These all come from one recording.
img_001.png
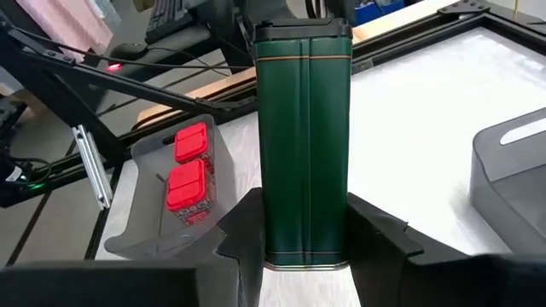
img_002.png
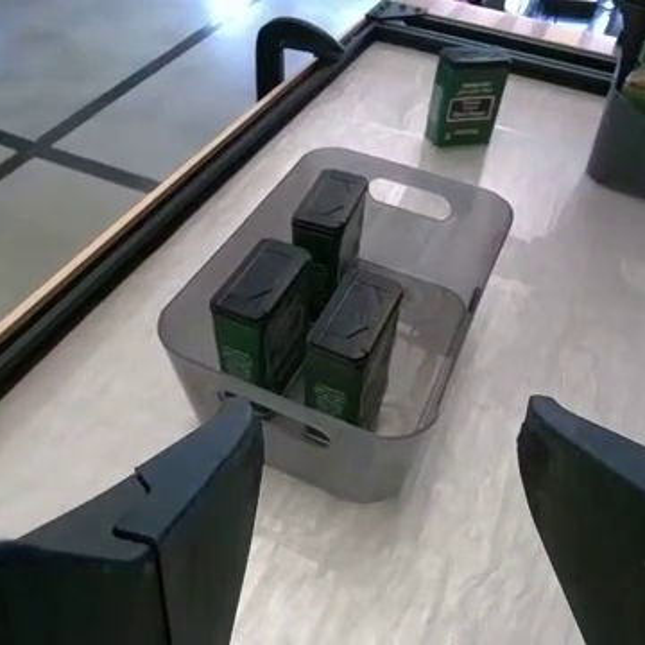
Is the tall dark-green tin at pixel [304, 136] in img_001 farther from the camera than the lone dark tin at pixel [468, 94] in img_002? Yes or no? no
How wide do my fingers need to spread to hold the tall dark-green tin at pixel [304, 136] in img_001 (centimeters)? approx. 2.9 centimeters
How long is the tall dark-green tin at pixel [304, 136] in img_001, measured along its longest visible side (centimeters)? approx. 8.4 centimeters
